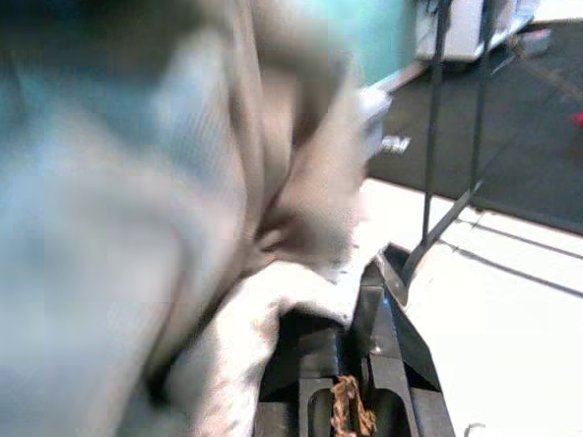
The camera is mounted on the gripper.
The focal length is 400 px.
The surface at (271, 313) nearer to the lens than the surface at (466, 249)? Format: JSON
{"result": true}
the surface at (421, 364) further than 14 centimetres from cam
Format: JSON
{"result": false}
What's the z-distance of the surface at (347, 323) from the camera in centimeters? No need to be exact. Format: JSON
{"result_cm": 7}
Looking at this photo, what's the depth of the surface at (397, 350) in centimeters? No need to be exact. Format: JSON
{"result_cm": 7}
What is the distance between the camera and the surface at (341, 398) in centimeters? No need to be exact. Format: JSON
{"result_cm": 6}
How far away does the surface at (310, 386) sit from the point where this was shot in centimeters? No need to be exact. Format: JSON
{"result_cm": 7}
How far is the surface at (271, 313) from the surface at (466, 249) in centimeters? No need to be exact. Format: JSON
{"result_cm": 104}
